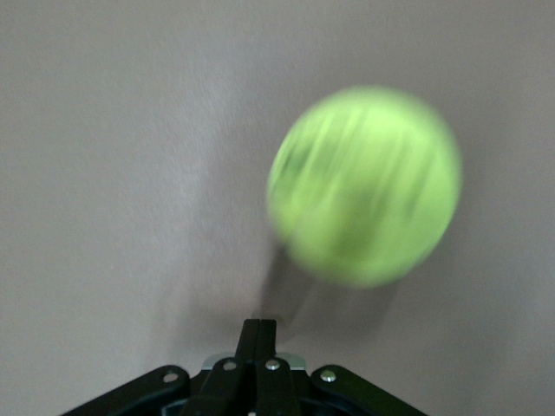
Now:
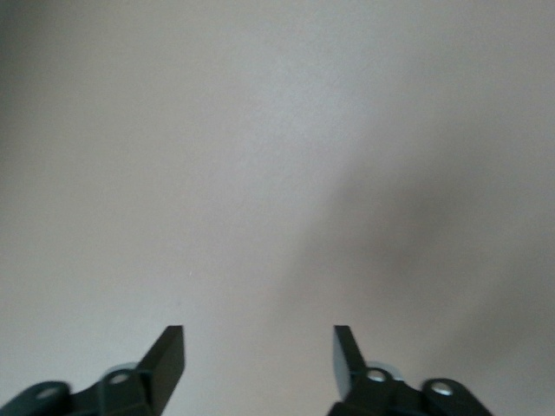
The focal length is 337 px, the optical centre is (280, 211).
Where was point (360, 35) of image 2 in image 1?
[107, 187]
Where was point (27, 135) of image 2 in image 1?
out of view
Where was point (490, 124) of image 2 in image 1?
[412, 298]
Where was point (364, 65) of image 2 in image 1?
[135, 243]
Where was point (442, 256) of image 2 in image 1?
out of view
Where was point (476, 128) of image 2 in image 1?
[389, 312]
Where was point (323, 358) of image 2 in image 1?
out of view
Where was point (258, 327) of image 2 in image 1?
out of view
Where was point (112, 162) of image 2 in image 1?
out of view
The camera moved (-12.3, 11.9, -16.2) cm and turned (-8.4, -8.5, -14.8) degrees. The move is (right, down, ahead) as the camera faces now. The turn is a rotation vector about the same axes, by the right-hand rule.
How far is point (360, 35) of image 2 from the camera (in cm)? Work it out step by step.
Same point in image 1: (107, 187)
Lens distortion: small
Corrected for the turn = (107, 187) rotated by (8.4, 8.5, 14.8) degrees = (179, 104)
Shift in x = 179 − 360 = -181 px
Pixels from centre = 179 − 280 = -101 px
Depth = (focal length × move right − pixels from centre × move ahead) / shift = (337 × (-12.3) − (-101) × (-16.2)) / (-181) = (-4145.1 − 1636.2) / (-181) = -5781.3 / (-181) = 31.9 cm
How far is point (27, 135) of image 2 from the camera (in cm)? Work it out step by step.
Same point in image 1: out of view, so can't triangulate
Estimated depth ≈ 40.1 cm
